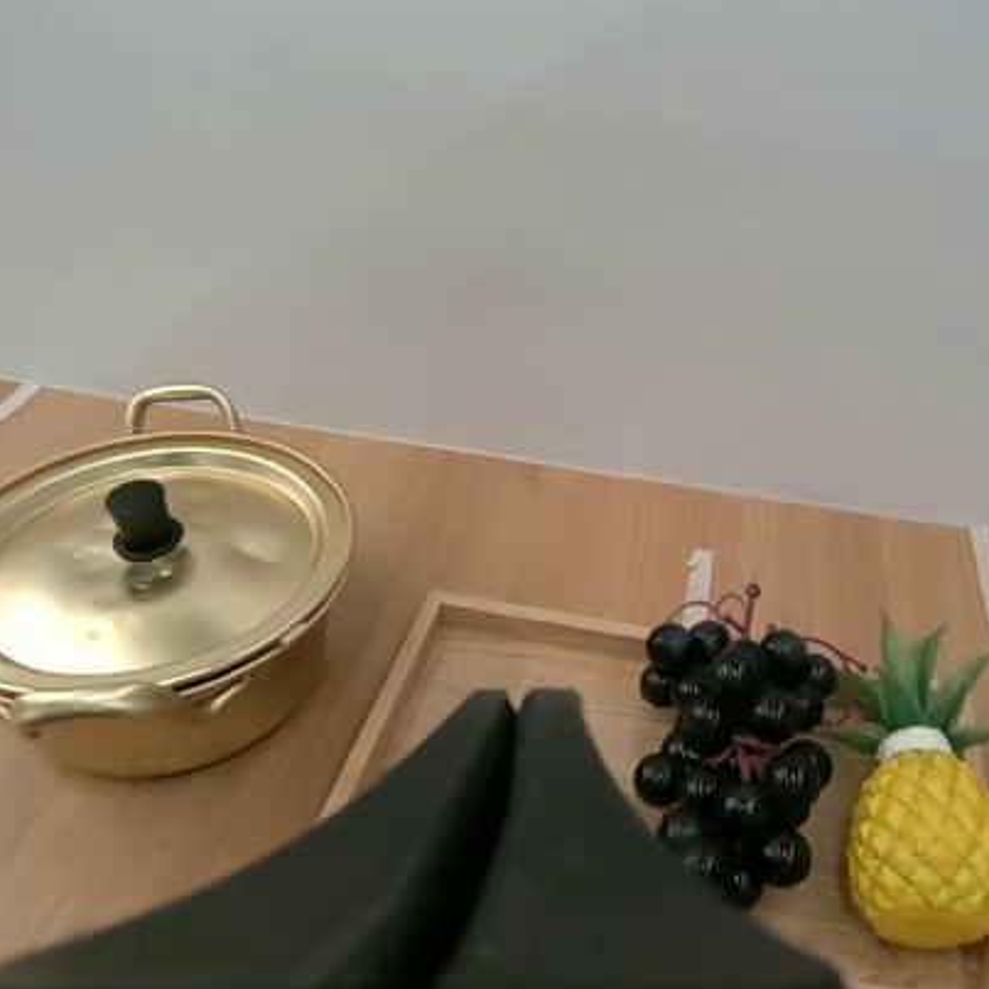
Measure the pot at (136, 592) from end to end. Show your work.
Actual span ≈ 16.5 cm
Edges: (19, 479), (298, 703)
Apparent span = √((298 - 19)² + (703 - 479)²) = 358 px
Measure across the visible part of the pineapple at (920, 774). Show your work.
Actual span ≈ 11.7 cm
Edges: (916, 640), (927, 947)
Apparent span = √((927 - 916)² + (947 - 640)²) = 307 px
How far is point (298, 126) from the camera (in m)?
0.492
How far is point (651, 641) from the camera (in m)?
0.410
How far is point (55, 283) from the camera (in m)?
0.574
